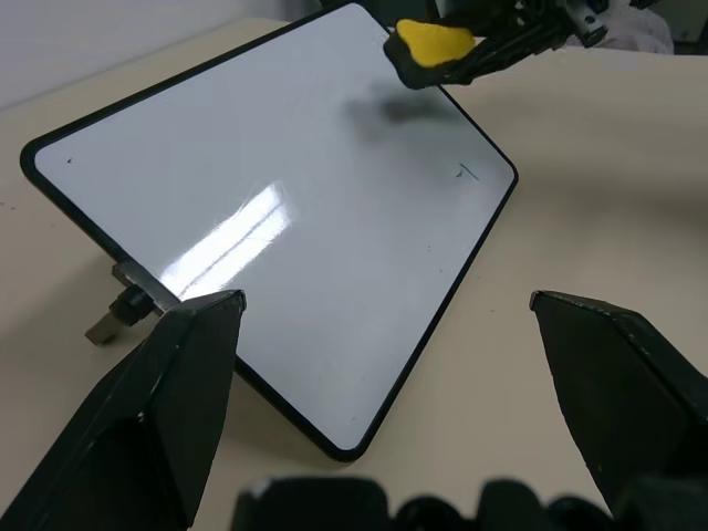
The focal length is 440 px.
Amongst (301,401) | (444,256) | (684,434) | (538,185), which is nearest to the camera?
(684,434)

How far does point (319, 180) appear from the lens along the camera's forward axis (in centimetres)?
25.3

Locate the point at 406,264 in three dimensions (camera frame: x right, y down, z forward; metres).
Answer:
(0.032, -0.003, 0.264)

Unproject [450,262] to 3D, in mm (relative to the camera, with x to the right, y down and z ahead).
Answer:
(64, -5, 285)

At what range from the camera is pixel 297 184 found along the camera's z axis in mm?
244

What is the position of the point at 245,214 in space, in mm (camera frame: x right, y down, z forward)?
(-55, -28, 218)

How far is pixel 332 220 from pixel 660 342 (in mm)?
192

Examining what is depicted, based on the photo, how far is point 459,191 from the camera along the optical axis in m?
0.32

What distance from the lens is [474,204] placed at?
12.64 inches

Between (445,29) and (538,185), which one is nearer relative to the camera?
(445,29)

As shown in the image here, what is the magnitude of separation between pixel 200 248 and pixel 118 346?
4.66 inches

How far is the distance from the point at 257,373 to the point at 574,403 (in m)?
0.14

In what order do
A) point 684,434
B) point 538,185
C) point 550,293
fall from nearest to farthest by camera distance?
point 684,434
point 550,293
point 538,185

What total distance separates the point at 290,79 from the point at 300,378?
0.19 metres

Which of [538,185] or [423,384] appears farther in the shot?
[538,185]

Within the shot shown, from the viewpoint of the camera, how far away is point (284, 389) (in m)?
0.20

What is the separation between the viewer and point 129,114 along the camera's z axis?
0.673ft

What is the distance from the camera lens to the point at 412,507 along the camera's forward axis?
0.05 metres

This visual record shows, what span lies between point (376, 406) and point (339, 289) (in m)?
0.06

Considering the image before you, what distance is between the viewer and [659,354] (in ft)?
0.22

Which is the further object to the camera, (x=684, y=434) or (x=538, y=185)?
(x=538, y=185)

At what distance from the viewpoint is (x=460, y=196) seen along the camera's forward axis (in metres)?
0.32

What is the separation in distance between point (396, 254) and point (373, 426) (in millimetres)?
101
